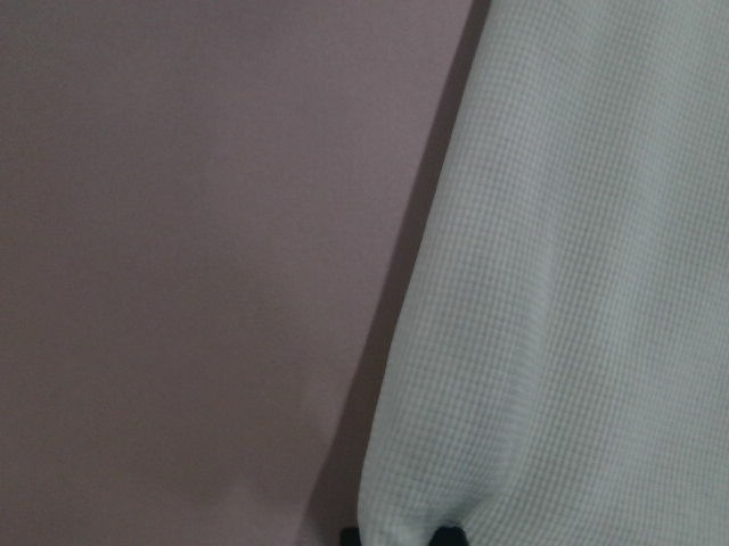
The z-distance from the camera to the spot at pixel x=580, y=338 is 0.16 meters.
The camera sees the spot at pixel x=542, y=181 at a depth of 0.16 meters.
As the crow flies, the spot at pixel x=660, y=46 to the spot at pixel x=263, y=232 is 0.15 meters.
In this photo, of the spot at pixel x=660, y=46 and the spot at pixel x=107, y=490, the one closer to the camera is the spot at pixel x=107, y=490.
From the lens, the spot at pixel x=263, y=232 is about 0.16 meters away.
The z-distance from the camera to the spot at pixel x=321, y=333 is 0.16 meters.
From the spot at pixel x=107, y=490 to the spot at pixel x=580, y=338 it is 0.14 meters.
